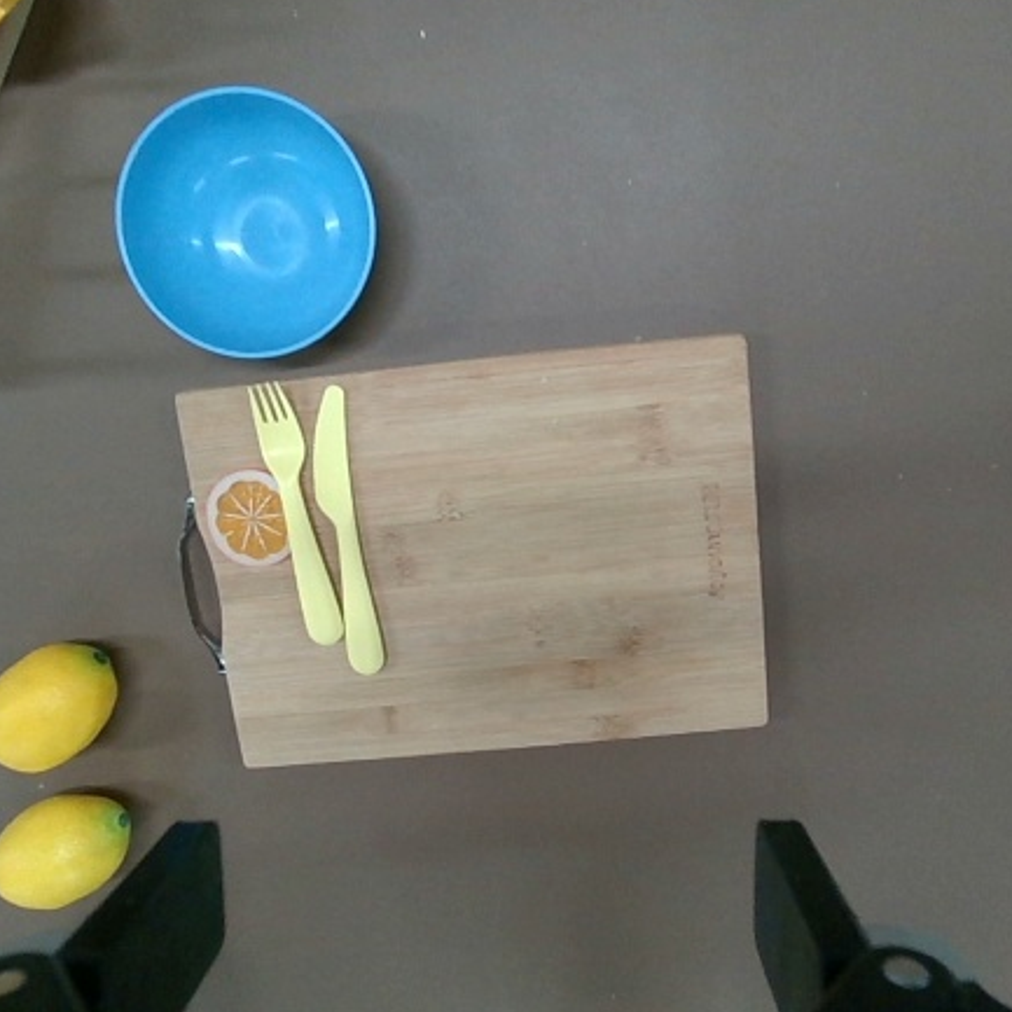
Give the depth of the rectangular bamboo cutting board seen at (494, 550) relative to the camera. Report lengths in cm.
53.8
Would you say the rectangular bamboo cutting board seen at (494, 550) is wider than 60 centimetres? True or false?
False.
